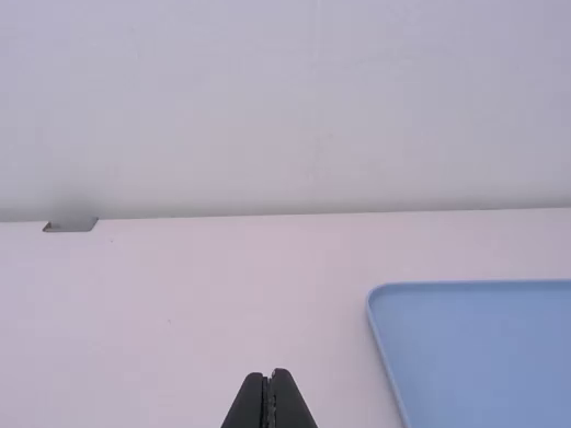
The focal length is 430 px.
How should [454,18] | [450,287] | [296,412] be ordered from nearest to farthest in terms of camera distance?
[296,412], [450,287], [454,18]

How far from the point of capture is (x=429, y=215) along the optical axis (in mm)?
579

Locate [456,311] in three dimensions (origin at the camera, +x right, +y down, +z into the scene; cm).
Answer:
(16.0, 9.2, 40.5)

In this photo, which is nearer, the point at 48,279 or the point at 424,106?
the point at 48,279

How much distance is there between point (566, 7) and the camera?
50.9cm

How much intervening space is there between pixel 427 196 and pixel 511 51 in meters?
0.20

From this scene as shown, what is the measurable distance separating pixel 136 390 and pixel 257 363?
9.7cm

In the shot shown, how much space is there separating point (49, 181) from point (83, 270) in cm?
17.5

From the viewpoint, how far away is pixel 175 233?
1.747ft

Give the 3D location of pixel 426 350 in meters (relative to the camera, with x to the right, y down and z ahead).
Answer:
(0.119, 0.115, 0.361)

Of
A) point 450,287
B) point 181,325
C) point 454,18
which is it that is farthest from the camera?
point 454,18

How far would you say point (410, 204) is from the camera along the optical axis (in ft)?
2.01

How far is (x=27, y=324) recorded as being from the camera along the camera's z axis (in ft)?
1.26

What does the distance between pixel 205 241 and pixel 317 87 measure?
0.23 meters

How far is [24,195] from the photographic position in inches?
22.41

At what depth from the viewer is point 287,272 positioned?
18.20 inches

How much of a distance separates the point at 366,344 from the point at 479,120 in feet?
1.15

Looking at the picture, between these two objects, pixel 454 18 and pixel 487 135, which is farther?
pixel 487 135

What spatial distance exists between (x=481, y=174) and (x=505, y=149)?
0.04 meters

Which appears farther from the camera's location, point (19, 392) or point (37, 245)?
point (37, 245)

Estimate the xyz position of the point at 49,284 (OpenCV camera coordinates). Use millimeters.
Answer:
(-249, 74, 438)

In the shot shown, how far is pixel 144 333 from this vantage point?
0.38 m

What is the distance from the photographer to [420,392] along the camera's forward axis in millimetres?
323
